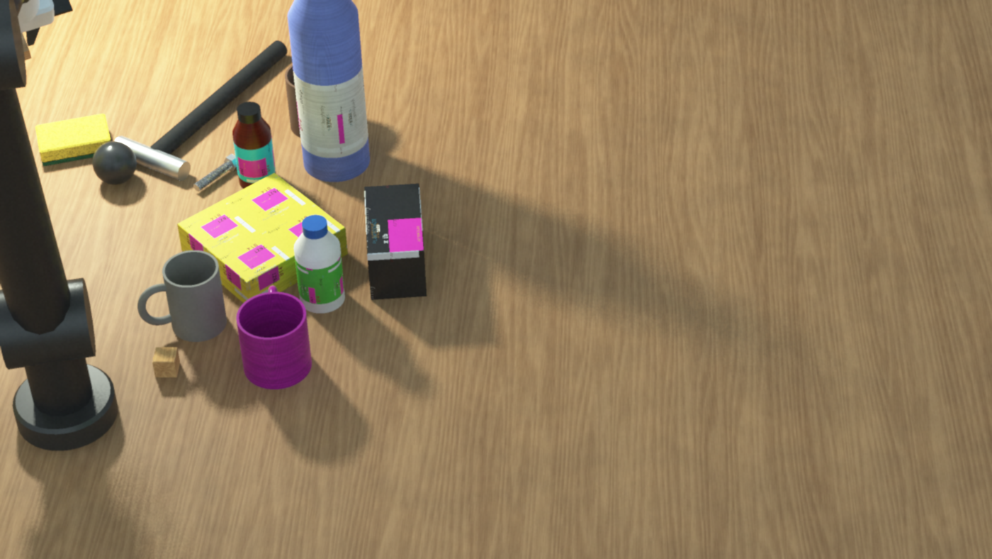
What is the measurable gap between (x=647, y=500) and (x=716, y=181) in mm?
562

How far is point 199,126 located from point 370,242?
0.408m

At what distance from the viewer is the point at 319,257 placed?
227.8 cm

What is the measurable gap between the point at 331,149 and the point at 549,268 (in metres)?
0.332

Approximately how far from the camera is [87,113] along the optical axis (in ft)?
8.668

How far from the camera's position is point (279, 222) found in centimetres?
239.3

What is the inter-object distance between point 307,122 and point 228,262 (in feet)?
0.778

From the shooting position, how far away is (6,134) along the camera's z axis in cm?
181.6

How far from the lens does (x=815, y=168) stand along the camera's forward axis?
2.523 m

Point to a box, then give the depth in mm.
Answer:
(395, 241), 2315 mm

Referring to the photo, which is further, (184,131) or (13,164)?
(184,131)

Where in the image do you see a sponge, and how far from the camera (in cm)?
(71, 139), 255.8 cm

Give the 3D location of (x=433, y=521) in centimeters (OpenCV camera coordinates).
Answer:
(-6.8, 26.2, 208.4)

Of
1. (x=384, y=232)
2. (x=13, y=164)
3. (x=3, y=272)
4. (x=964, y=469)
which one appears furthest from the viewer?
(x=384, y=232)

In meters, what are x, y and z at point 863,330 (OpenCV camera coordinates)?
(0.437, 0.060, 2.294)

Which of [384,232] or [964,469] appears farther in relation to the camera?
[384,232]

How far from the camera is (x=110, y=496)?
6.955 feet

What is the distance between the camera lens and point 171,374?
7.388ft

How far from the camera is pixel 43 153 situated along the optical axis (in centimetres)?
254.3
